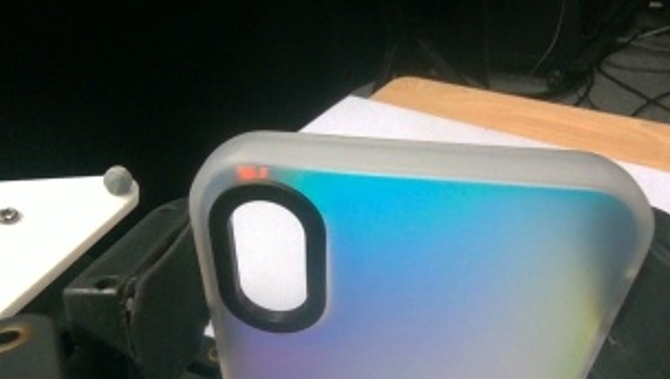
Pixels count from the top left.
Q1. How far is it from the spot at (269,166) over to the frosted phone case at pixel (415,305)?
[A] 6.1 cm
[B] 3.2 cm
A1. B

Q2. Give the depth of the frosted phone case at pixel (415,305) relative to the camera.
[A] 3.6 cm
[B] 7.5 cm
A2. B

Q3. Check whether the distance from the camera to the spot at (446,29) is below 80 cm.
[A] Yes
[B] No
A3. B

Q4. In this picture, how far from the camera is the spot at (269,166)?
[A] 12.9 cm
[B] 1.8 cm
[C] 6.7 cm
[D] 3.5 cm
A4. C

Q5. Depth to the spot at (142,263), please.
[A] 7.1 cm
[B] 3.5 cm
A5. A

